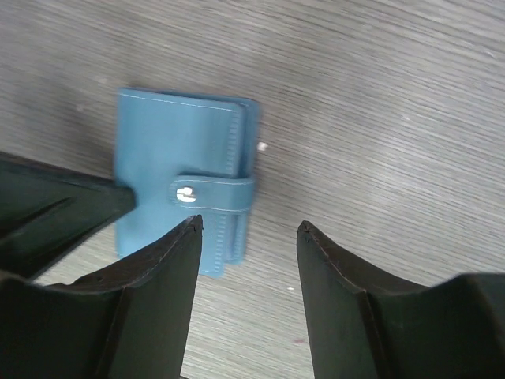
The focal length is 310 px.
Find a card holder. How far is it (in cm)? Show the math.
Location: (186, 145)
Endpoints: (116, 179), (255, 187)
Apparent size = sqrt((255 - 116)^2 + (187 - 179)^2) = 139 px
Actual size: about 8.1 cm
Depth = focal length * actual size / apparent size = 310 * 8.1 / 139 = 18.1 cm
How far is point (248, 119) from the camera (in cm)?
16.9
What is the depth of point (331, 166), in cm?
18.1
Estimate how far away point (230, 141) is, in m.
0.17
